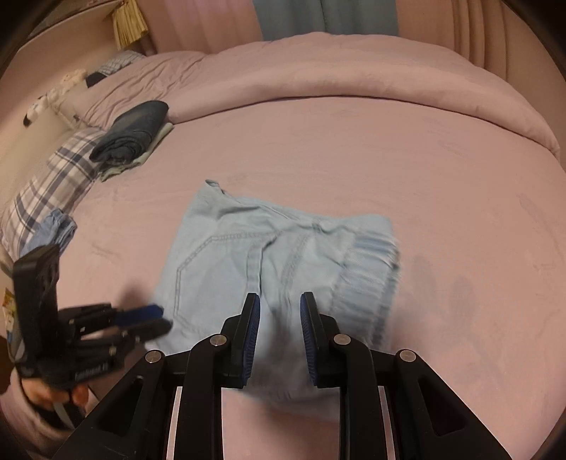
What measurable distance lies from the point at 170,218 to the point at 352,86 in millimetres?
393

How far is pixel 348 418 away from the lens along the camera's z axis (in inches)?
1.62

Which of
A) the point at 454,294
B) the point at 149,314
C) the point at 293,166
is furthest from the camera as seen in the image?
the point at 293,166

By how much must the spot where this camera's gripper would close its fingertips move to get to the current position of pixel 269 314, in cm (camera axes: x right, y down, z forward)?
(-1.0, 1.2, 1.2)

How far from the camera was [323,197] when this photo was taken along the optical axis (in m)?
0.22

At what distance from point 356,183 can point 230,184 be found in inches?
6.17

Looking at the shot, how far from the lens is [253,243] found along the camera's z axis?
0.574 ft

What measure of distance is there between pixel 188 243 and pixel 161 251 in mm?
64

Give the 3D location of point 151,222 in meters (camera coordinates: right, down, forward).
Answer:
(-0.193, -0.030, 0.277)

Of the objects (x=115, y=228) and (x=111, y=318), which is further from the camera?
(x=115, y=228)

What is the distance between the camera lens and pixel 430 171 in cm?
20.6

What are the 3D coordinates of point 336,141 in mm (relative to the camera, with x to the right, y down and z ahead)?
(75, -141, 274)

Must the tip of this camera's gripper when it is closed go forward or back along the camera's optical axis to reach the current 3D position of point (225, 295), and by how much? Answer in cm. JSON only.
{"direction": "forward", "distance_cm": 3.4}

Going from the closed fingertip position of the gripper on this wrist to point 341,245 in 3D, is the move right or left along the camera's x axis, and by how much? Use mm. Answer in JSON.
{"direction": "right", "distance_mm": 38}

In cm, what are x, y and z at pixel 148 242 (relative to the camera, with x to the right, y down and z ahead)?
(-18.1, 0.0, 25.4)

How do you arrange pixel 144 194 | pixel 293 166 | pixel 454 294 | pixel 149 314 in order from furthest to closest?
1. pixel 144 194
2. pixel 293 166
3. pixel 149 314
4. pixel 454 294

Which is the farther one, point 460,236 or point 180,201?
point 180,201

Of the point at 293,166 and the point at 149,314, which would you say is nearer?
the point at 149,314

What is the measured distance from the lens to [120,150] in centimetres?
37.0

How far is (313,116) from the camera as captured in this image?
0.33 metres

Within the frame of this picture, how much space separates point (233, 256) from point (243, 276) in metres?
0.02

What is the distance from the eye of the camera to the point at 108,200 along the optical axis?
0.37 metres

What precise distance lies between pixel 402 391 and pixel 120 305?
289mm

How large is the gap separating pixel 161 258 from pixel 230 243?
0.11 m

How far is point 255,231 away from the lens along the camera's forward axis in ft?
0.60

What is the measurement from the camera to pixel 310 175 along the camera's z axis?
0.806ft

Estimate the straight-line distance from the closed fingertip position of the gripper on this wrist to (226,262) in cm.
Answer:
7.1
